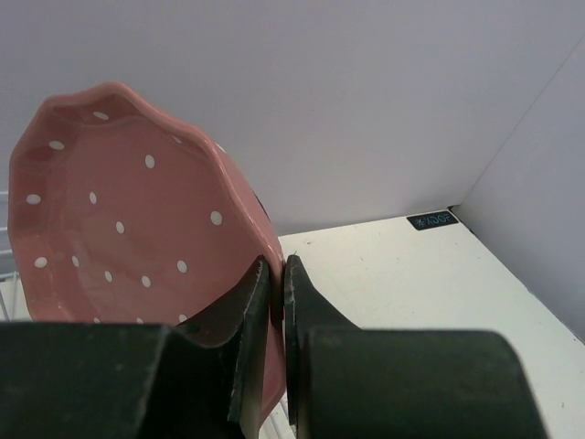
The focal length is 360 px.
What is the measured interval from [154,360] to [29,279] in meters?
0.237

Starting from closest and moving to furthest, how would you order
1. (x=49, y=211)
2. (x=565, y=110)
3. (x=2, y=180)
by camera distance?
1. (x=49, y=211)
2. (x=2, y=180)
3. (x=565, y=110)

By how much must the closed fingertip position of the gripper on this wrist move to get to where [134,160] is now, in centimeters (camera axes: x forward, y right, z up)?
(2.0, -6.9, 4.7)

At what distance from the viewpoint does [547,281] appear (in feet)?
1.922

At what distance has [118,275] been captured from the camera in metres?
0.194

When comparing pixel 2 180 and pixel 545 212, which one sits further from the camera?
pixel 545 212

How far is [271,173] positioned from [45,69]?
249mm

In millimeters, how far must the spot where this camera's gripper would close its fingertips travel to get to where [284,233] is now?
385

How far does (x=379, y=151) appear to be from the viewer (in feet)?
1.662

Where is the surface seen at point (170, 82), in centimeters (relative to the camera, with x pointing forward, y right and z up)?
(32.7, -11.3, 13.1)

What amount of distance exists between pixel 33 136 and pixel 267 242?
0.145 metres

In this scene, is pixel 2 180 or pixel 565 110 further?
pixel 565 110

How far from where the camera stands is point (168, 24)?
0.955 ft

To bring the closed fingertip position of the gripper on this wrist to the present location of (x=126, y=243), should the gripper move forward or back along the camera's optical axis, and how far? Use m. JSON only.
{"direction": "forward", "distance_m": 0.035}

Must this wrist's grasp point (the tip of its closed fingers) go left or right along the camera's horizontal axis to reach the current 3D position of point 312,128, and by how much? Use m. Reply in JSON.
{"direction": "right", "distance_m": 0.030}

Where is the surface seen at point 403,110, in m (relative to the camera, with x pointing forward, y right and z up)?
(0.470, 0.146, 0.151)

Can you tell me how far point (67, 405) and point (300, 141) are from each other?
42.6cm

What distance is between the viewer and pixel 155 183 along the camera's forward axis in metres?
0.166

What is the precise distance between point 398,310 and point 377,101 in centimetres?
27.0

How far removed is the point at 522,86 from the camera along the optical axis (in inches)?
20.78

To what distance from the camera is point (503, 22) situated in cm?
42.9

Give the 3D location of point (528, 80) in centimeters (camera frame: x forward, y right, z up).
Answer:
(52.3, 34.9, 21.4)

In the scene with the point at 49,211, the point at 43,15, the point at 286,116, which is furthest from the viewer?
the point at 286,116

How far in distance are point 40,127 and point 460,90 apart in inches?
19.15

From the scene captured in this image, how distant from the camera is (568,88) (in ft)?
1.730

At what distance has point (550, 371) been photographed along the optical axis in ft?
1.506

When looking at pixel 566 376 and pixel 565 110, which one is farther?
pixel 565 110
